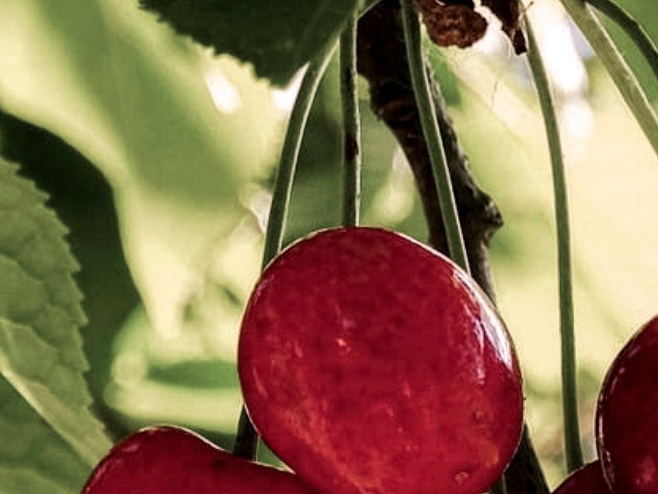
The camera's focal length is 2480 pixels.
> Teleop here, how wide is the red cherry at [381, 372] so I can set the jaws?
Somewhere near 23 millimeters.
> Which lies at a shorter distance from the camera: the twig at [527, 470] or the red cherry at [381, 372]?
The red cherry is nearer.
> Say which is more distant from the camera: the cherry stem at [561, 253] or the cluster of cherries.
Farther: the cherry stem
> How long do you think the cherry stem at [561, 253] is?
41 millimeters.
